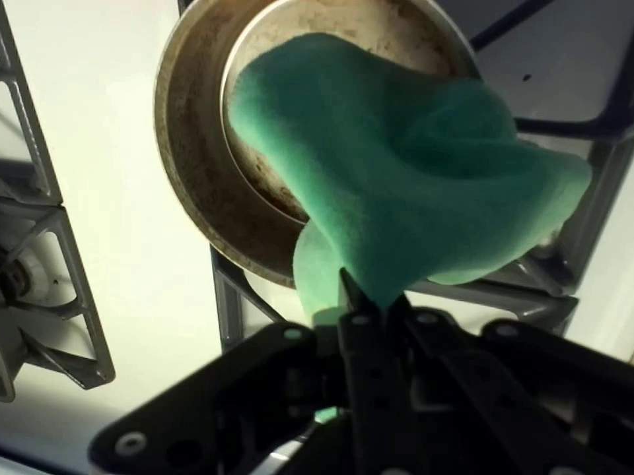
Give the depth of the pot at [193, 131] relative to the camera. Looks like 10.7 inches.
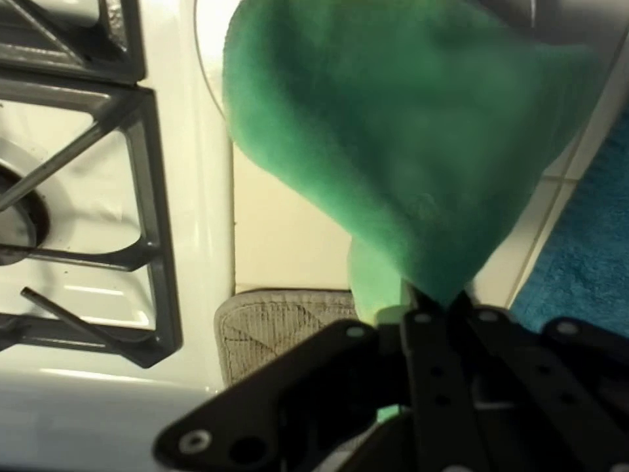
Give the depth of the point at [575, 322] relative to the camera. Looks like 4.6 inches.
